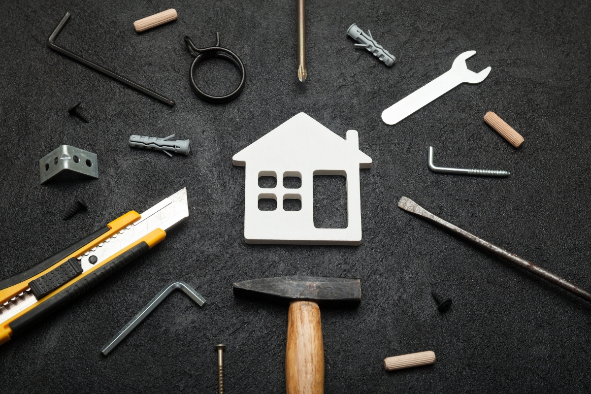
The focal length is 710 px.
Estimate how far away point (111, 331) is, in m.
0.399
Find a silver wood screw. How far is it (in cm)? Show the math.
Location: (464, 170)
Edge pixels: (428, 163), (509, 175)
Size in pixels = √((509 − 428)² + (175 − 163)²) = 82 px
Actual size ≈ 5.1 cm
Distance = focal length × actual size ÷ size in pixels = 710 × 5.1 ÷ 82 = 44.2 cm
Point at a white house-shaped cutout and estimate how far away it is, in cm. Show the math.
Location: (304, 163)
Edge pixels: (271, 242), (325, 127)
Size in pixels = √((325 − 271)² + (242 − 127)²) = 127 px
Actual size ≈ 7.7 cm
Distance = focal length × actual size ÷ size in pixels = 710 × 7.7 ÷ 127 = 43.0 cm
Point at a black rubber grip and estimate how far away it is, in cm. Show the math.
Location: (76, 289)
Edge pixels: (12, 329), (147, 245)
Size in pixels = √((147 − 12)² + (329 − 245)²) = 159 px
Actual size ≈ 8.7 cm
Distance = focal length × actual size ÷ size in pixels = 710 × 8.7 ÷ 159 = 38.8 cm
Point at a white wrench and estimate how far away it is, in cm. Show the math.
Location: (435, 89)
Edge pixels: (381, 119), (489, 67)
Size in pixels = √((489 − 381)² + (119 − 67)²) = 120 px
Actual size ≈ 7.7 cm
Distance = focal length × actual size ÷ size in pixels = 710 × 7.7 ÷ 120 = 45.6 cm
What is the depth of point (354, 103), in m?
0.452
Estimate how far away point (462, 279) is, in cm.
41.9
